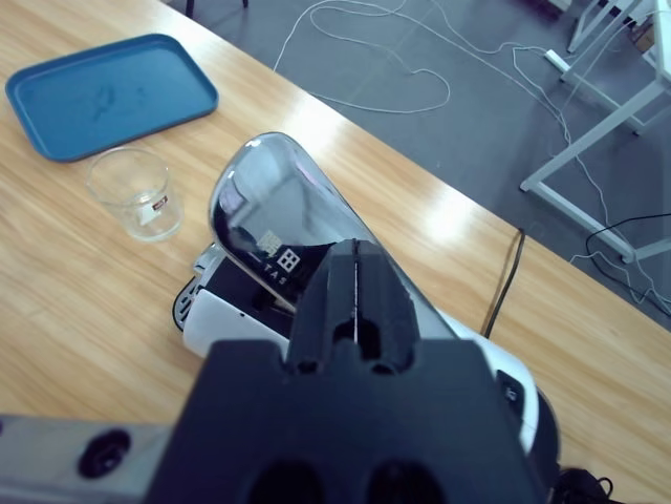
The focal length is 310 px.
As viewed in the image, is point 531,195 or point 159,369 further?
point 531,195

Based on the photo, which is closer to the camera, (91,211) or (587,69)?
(91,211)

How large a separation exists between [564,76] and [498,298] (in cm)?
259.8

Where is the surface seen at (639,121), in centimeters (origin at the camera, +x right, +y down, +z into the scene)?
(215.6, -106.4, 220.3)

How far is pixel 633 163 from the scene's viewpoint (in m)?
2.054

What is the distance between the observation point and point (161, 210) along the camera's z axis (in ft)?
1.059

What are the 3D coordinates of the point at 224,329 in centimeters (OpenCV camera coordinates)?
(-6.1, 3.2, 15.9)

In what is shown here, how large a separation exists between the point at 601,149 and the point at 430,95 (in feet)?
4.063

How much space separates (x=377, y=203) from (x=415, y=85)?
1.613 m

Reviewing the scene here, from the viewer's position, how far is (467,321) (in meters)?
0.436

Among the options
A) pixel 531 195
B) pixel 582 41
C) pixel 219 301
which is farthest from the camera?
pixel 582 41

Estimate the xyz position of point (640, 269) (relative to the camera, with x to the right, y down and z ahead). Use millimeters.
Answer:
(1624, 13, 1677)

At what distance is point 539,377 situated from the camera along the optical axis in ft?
1.420

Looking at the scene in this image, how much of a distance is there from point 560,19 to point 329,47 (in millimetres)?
2301

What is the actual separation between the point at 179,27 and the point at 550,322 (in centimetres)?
74.9

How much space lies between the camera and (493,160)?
1.680 m

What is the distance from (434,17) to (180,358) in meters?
2.592

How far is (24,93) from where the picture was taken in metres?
0.388

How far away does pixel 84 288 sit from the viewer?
0.331 metres

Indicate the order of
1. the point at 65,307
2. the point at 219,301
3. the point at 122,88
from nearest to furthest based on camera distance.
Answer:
the point at 219,301
the point at 65,307
the point at 122,88

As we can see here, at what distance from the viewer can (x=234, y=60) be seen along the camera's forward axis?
501 millimetres

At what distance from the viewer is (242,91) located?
1.585ft

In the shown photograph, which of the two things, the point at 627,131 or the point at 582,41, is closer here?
the point at 627,131
